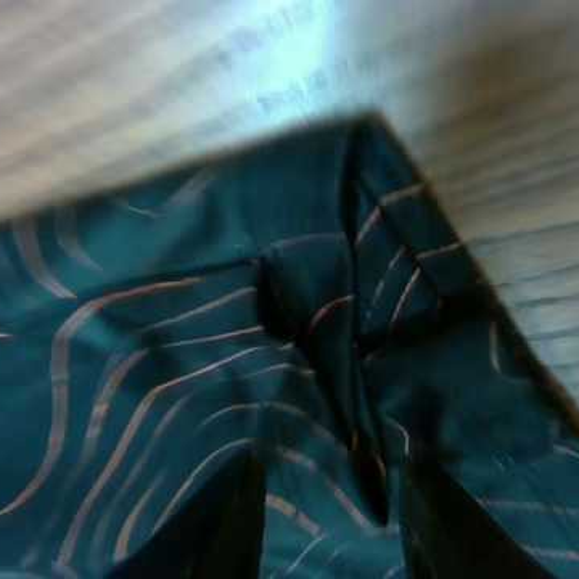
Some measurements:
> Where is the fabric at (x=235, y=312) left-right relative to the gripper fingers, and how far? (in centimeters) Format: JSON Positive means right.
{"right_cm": -2.3}
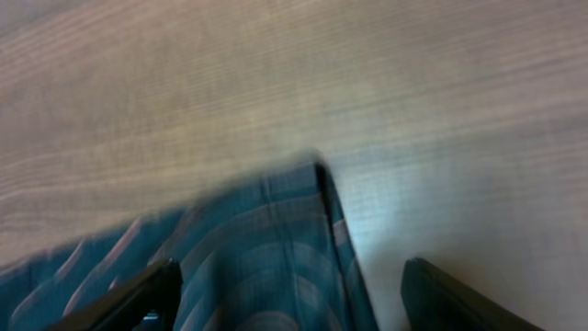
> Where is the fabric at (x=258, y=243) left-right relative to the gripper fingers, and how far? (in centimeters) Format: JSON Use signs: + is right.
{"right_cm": -1.3}
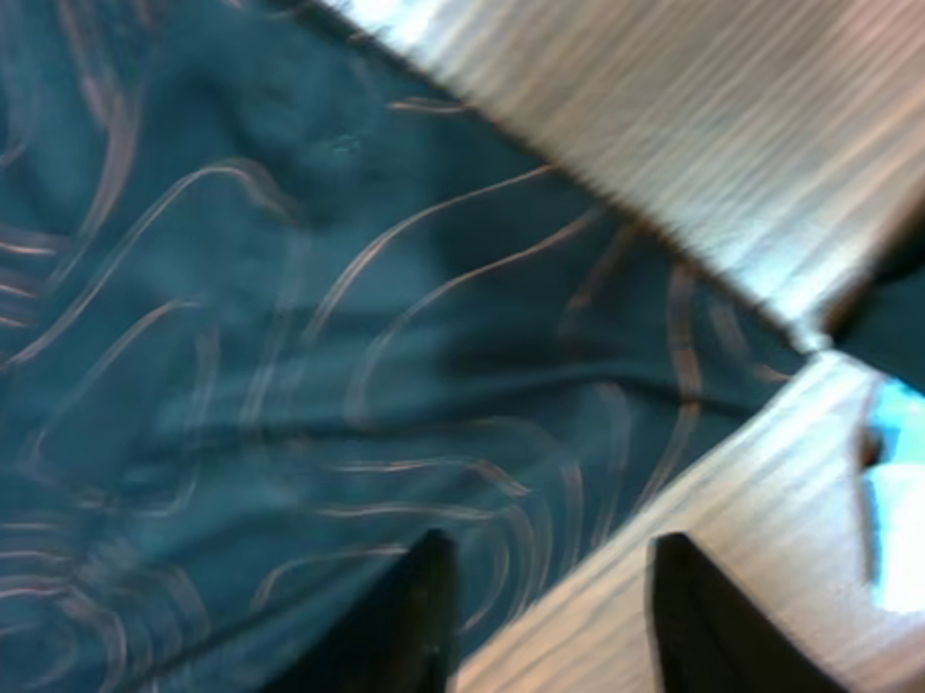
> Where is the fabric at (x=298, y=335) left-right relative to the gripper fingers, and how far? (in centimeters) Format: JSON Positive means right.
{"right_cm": -6.5}
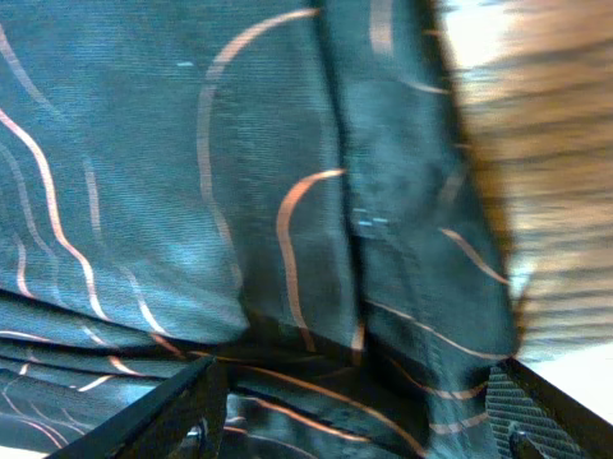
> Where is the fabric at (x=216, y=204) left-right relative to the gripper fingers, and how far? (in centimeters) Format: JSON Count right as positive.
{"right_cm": -2.8}
